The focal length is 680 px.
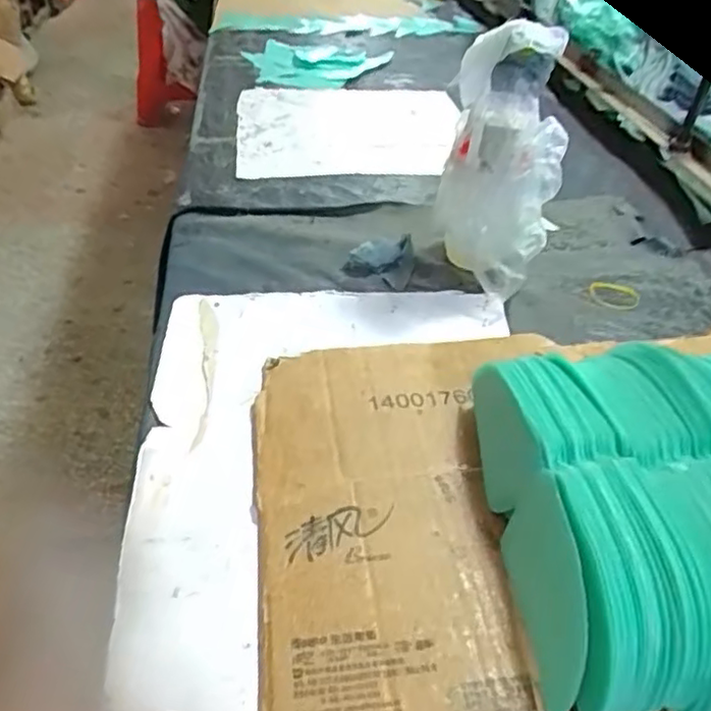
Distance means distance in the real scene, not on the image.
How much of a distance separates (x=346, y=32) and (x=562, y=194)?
0.650 metres

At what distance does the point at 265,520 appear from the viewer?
42.3 centimetres

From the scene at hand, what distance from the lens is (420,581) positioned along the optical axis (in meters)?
0.391

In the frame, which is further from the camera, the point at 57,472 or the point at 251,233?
the point at 57,472

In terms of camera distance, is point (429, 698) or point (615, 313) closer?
point (429, 698)

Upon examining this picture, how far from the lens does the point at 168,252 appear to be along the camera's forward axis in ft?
2.221

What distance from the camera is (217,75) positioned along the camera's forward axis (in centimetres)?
111.0

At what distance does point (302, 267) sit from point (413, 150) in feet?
0.939

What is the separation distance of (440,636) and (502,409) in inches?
5.51

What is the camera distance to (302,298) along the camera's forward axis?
1.984 feet

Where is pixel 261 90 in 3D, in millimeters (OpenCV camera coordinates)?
(-138, -388, 990)

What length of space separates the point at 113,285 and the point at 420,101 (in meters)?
1.078

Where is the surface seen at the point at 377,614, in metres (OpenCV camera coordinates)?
(0.012, 0.143, 0.373)

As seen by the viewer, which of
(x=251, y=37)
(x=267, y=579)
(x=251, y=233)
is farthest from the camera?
(x=251, y=37)

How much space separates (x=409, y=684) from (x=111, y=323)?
1.514 meters

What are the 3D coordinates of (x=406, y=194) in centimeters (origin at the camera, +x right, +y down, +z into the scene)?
(5.8, -18.3, 76.8)

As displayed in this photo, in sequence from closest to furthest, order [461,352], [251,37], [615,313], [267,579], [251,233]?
1. [267,579]
2. [461,352]
3. [615,313]
4. [251,233]
5. [251,37]

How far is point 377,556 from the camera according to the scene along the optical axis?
40.5cm

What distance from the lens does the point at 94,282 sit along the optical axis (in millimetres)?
1790

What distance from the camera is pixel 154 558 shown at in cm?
40.5

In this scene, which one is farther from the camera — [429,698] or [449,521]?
[449,521]

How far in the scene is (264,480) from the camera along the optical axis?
1.458ft

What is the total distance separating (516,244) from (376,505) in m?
0.304
